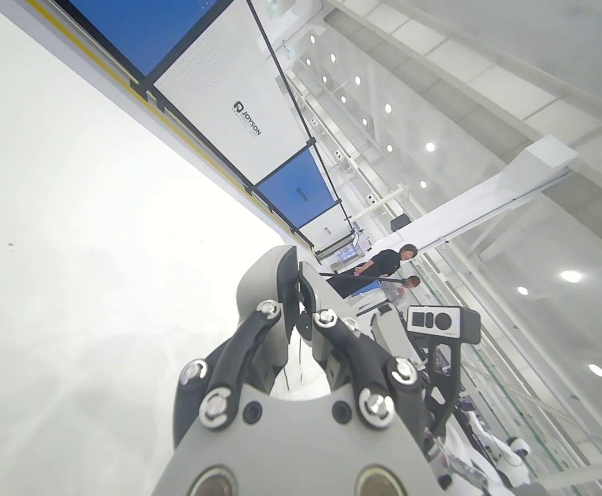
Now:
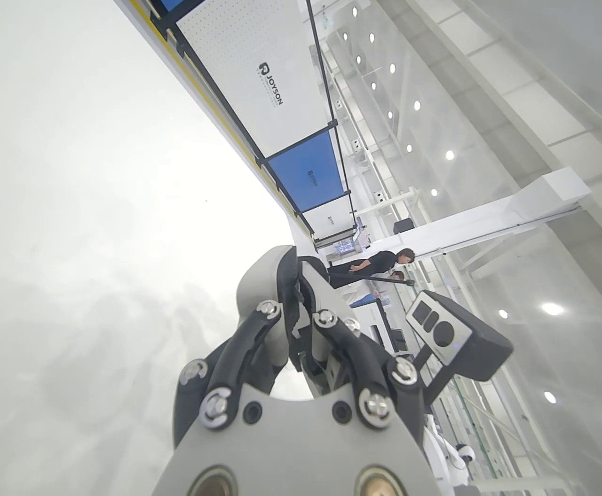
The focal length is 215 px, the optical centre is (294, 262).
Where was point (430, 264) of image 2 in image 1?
[436, 255]
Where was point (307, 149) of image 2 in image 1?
[292, 169]
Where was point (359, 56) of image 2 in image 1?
[325, 76]
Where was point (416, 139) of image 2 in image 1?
[394, 138]
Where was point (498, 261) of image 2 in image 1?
[503, 238]
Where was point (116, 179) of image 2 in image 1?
[121, 238]
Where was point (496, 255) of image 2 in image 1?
[500, 233]
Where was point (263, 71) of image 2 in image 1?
[238, 109]
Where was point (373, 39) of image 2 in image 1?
[334, 58]
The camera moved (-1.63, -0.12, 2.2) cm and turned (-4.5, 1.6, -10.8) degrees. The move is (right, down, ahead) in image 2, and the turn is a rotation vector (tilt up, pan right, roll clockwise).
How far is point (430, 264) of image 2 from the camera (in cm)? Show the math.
Same point in image 1: (436, 255)
Lens distortion: small
Without the rotation = (436, 255) rotated by (4.5, -1.6, 10.8) degrees = (428, 264)
Disparity in x = 428 − 430 = -2 px, too small to triangulate
Depth ≈ 484.2 cm
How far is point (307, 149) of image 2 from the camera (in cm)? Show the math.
Same point in image 1: (292, 169)
Lens distortion: small
Without the rotation = (292, 169) rotated by (4.5, -1.6, 10.8) degrees = (306, 149)
Disparity in x = 306 − 307 = -1 px, too small to triangulate
Depth ≈ 256.2 cm
